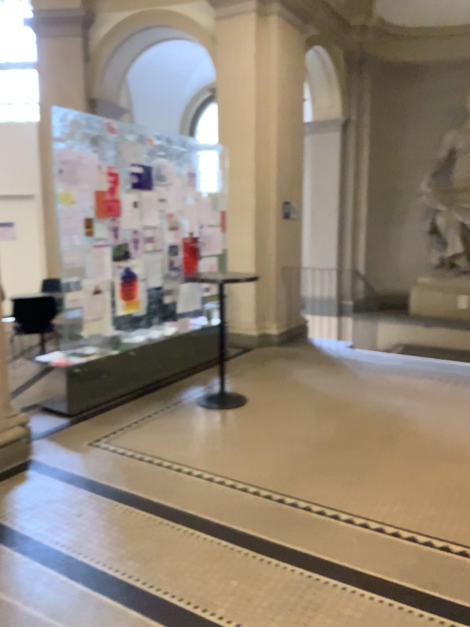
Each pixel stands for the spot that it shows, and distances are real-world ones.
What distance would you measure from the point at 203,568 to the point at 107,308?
2662 millimetres

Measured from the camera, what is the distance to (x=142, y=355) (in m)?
4.93

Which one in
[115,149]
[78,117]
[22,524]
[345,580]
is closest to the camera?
[345,580]

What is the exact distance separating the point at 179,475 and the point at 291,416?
1.30 metres

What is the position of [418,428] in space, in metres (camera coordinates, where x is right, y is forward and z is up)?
(1.37, 3.95, -0.87)

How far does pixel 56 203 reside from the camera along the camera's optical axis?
4.01 metres

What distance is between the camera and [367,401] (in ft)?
14.9

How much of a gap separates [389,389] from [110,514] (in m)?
2.93

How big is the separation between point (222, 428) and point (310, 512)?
1.30 m

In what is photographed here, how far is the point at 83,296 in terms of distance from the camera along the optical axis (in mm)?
4238

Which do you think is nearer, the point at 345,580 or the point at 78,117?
the point at 345,580

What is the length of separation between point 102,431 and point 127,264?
1513mm

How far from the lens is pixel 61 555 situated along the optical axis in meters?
2.46

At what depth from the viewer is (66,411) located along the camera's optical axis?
4.22m

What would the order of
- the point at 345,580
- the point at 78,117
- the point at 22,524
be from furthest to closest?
the point at 78,117 → the point at 22,524 → the point at 345,580

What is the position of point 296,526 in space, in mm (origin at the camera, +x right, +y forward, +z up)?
(308, 2703, -1100)

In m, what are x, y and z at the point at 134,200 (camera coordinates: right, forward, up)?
(-0.90, 4.69, 0.98)

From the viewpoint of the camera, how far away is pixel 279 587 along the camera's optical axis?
225cm

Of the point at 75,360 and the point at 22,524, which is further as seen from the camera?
the point at 75,360

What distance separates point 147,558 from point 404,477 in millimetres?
1635

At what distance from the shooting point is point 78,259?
419 cm

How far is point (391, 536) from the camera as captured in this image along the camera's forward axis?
2613mm
